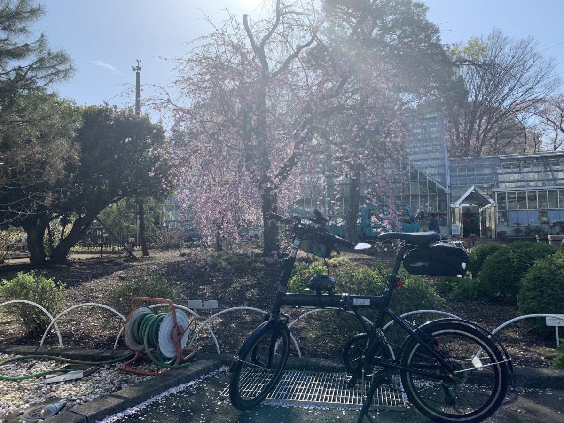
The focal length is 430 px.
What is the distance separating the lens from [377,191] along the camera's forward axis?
12.6 meters

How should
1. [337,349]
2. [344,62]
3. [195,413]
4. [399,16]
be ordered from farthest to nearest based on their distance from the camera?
[399,16] > [344,62] > [337,349] > [195,413]

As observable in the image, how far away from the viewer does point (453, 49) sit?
12133 mm

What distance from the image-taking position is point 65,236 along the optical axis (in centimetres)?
2070

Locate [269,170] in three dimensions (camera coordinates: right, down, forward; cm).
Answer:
(-30, -96, 1023)

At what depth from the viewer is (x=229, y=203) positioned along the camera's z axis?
1049cm

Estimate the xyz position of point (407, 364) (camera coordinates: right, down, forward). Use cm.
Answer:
(88, 107, 302)

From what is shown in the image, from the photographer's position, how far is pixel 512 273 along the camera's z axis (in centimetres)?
688

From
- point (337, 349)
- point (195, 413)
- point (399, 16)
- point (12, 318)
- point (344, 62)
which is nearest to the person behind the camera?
point (195, 413)

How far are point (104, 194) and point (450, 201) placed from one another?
20102mm

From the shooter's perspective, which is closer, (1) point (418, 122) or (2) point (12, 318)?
(2) point (12, 318)

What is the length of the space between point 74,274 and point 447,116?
55.5 feet

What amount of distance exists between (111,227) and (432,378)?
2448cm

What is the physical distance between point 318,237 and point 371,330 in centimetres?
80

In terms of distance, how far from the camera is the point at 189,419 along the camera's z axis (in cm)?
315

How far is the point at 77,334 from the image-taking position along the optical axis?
564cm

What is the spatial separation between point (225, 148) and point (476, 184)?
2169 centimetres

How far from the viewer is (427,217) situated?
83.0 ft

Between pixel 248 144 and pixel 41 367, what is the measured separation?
6.47m

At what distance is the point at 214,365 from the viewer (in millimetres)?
4223

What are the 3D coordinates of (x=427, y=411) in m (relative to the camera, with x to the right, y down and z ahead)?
(1.01, 1.38, 2.98)

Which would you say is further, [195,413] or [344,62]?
[344,62]

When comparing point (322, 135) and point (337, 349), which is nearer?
point (337, 349)
